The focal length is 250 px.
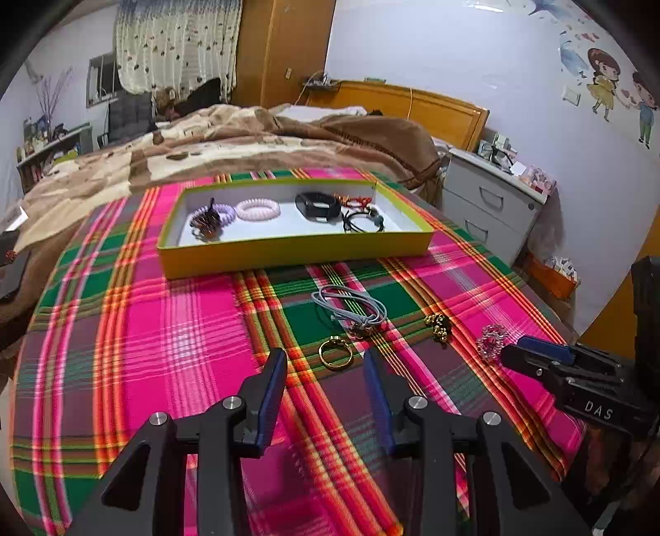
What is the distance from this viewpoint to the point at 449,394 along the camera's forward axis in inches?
6.04

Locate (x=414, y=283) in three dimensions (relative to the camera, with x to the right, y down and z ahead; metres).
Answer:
(0.086, -0.006, 0.241)

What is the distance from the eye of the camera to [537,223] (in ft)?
2.485

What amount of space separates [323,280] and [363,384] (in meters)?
0.102

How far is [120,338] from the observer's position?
143 mm

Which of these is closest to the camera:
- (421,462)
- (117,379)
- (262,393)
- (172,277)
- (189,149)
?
(421,462)

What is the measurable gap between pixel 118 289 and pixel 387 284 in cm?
25.8

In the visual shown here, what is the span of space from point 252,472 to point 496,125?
1.505 meters

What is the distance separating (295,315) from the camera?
0.191m

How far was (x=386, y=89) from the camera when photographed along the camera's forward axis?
1197 millimetres

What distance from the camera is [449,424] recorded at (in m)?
0.064

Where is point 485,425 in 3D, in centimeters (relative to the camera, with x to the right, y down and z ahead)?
(5.1, 4.4, 6.1)

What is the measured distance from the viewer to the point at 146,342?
14.8 centimetres

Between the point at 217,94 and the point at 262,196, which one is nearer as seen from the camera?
the point at 262,196

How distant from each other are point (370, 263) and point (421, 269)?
6.0cm

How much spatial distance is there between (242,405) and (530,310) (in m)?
0.325

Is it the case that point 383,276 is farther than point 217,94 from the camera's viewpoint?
No

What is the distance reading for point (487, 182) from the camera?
2.332 feet

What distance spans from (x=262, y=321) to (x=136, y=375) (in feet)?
0.339

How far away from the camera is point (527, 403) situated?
146 millimetres

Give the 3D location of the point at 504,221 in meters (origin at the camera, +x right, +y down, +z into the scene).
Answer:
(0.630, -0.239, 0.716)

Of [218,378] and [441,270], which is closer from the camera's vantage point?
[218,378]

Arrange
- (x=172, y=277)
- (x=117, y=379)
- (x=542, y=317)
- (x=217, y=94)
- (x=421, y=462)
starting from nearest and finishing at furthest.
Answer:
(x=421, y=462), (x=117, y=379), (x=172, y=277), (x=542, y=317), (x=217, y=94)
